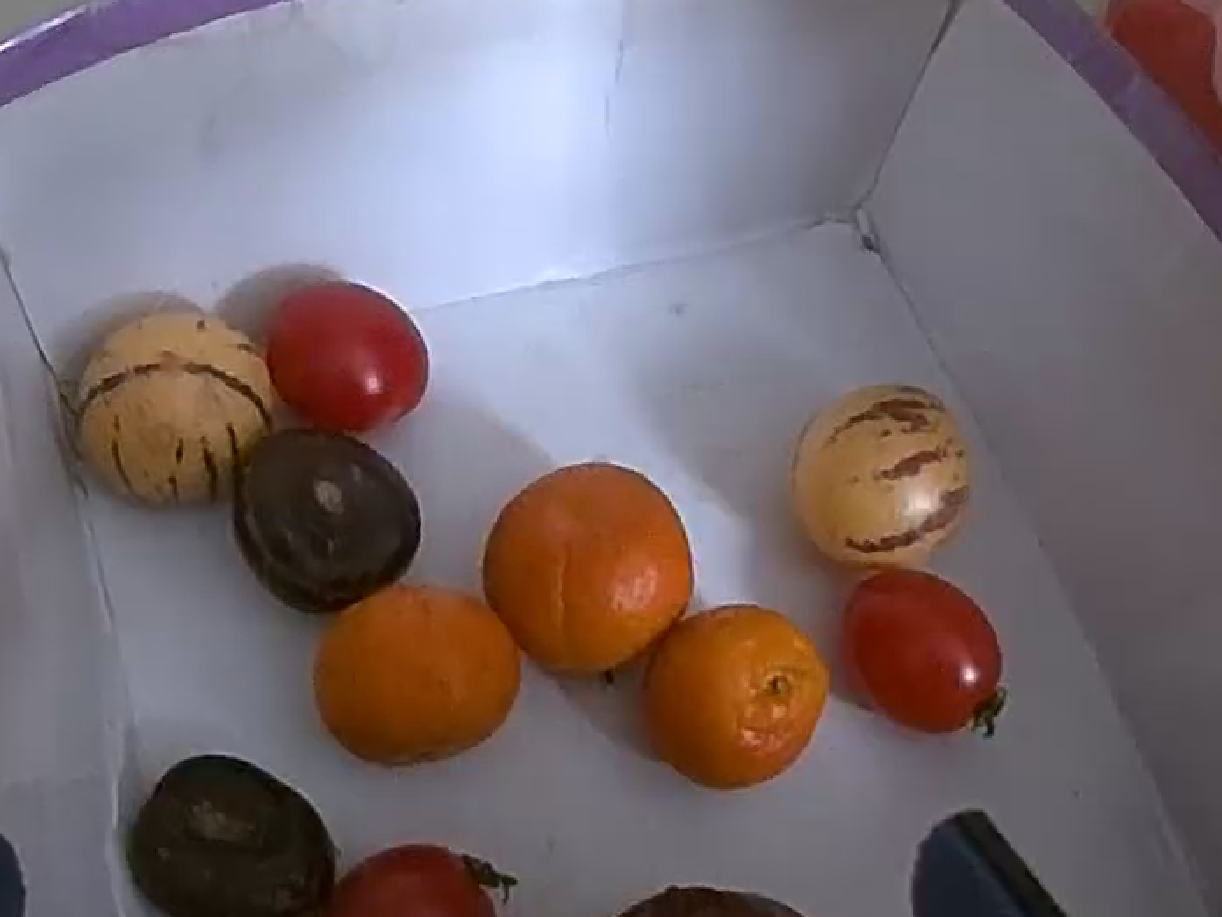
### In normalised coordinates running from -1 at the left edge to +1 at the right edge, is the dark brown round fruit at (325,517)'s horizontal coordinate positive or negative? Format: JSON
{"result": "negative"}

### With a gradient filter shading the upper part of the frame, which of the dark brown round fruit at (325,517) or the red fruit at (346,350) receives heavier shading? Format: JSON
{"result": "the red fruit"}

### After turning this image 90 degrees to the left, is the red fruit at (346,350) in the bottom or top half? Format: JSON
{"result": "bottom"}

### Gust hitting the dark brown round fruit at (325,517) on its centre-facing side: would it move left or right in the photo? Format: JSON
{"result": "left"}

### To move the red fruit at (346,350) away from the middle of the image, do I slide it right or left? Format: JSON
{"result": "left"}

